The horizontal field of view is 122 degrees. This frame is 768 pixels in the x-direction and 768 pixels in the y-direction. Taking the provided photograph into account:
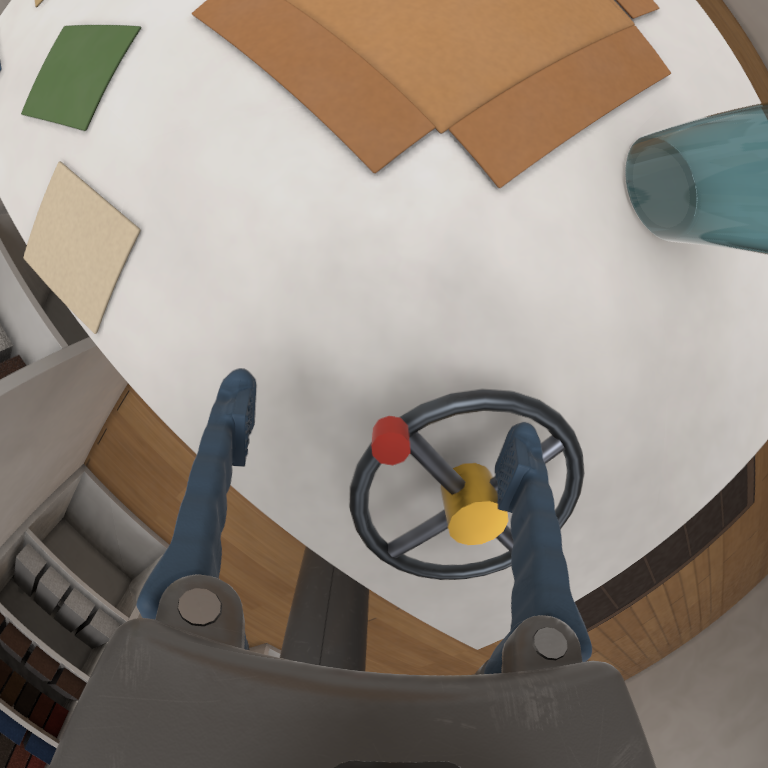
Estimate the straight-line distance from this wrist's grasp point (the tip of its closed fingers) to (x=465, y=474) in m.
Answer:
0.070

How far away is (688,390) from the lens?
0.811ft

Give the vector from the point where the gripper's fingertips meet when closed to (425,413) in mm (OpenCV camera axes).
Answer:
(22, -5, 6)

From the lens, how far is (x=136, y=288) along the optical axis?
22.1cm

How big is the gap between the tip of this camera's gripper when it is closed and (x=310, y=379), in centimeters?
9.0

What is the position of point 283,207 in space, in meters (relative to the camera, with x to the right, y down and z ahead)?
(-0.064, -0.112, 0.204)

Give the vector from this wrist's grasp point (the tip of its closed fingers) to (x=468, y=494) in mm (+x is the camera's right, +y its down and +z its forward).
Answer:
(49, 42, 17)

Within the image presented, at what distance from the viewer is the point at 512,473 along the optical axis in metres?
0.142

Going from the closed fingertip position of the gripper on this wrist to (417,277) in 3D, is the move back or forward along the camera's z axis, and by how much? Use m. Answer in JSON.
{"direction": "forward", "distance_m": 0.045}

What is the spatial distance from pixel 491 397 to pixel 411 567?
134 millimetres

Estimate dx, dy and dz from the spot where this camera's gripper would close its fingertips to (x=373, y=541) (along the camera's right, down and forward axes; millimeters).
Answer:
(-6, 81, 40)

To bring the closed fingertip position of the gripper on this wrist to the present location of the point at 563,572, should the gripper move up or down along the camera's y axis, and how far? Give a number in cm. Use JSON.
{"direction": "down", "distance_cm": 3.5}

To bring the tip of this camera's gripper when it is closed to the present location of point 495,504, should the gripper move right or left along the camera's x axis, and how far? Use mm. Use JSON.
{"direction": "right", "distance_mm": 63}

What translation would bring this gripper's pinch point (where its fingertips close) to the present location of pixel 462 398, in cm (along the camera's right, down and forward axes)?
(4.1, -1.3, 0.3)

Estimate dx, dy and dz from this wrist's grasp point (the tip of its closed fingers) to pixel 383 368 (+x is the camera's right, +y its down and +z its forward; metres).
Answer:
(0.001, -0.030, 0.068)

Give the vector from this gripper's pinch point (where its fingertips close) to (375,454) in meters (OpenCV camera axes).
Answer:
(-0.003, 0.012, -0.014)

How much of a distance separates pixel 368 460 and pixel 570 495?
133 millimetres

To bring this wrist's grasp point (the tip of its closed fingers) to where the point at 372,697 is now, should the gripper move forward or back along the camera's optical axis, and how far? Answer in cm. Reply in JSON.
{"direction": "back", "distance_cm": 13.6}

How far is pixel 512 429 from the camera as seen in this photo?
6.62 inches

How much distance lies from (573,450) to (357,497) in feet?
0.427
